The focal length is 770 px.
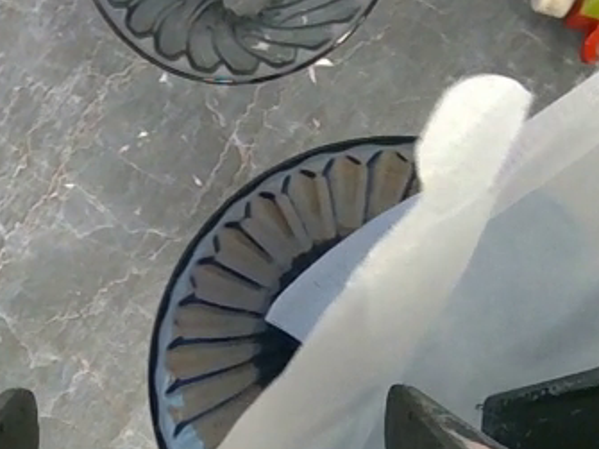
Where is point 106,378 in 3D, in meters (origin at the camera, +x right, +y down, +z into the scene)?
(-0.089, 0.071, 0.346)

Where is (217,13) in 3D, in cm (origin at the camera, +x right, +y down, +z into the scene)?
(-3.4, -8.5, 32.1)

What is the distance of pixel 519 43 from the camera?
35.3 centimetres

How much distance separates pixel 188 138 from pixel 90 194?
0.168 feet

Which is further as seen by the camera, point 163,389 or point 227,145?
point 227,145

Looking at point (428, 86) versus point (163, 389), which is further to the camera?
point (428, 86)

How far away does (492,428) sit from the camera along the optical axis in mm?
157

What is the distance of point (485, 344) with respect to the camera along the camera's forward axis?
160mm

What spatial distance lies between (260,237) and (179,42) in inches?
5.70

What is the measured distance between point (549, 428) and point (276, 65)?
0.166 metres

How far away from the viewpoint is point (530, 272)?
158mm

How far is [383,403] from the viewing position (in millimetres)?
151

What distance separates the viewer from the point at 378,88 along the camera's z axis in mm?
352

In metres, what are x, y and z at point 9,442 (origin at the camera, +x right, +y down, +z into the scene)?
(-0.048, 0.036, 0.120)

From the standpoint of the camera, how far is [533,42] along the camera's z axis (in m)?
0.353

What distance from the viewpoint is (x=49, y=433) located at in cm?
34.5

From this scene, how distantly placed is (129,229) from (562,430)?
242 mm

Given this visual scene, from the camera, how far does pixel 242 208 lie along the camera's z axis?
0.498 ft

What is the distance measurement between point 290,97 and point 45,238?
128mm
